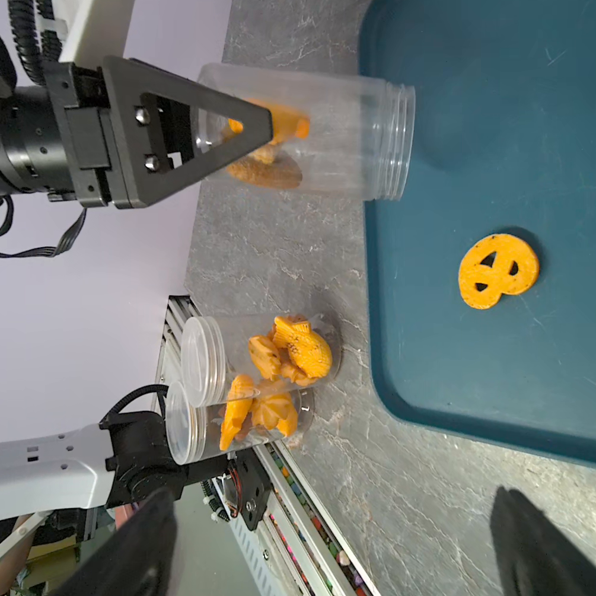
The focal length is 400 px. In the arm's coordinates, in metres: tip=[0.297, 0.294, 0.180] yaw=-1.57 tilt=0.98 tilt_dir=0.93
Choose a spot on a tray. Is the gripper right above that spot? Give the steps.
Tray: pixel (584, 60)
Where the gripper would land: (588, 411)
Offset right in the picture ≈ 0.003 m
Offset up in the picture ≈ 0.168 m
Picture right, in the arm's axes = (cos(yaw), sin(yaw)) = (cos(-1.57), sin(-1.57)) = (0.001, -1.000)
Picture up, in the arm's axes = (-sin(yaw), cos(yaw)) = (1.000, 0.001)
Move = offset right × picture right + offset up × picture up = 0.003 × (0.001, -1.000) + 0.168 × (1.000, 0.001) = (0.168, -0.003) m
New position = tip + move = (0.297, 0.294) + (0.168, -0.003) = (0.465, 0.291) m
Distance to move = √(0.168² + (-0.003)²) = 0.168 m
Lined up (within 0.02 m)? 0.168 ≥ 0.02, so no
